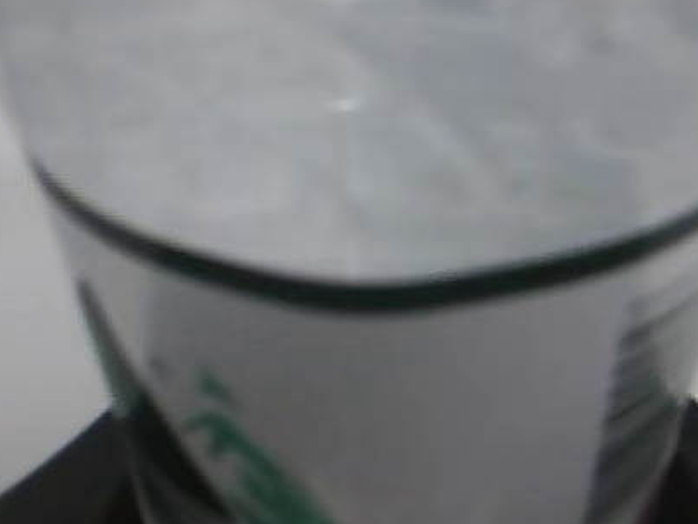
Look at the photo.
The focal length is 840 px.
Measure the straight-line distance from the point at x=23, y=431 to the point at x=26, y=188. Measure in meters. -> That's roughly 0.132 meters.
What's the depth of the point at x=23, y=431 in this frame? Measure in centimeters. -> Depth: 26.3 centimeters.
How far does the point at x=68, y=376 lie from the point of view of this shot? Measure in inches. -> The point at x=68, y=376 sits about 11.1 inches away.
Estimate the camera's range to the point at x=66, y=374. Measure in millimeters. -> That's 282 millimeters.
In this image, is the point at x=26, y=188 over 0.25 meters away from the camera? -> yes
